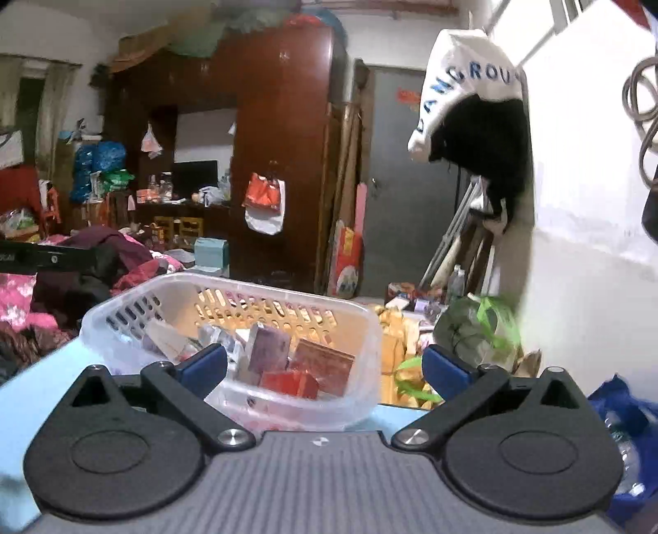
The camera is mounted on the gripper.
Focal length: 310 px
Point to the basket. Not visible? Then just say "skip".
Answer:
(123,308)
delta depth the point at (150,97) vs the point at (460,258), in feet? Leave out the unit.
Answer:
2.6
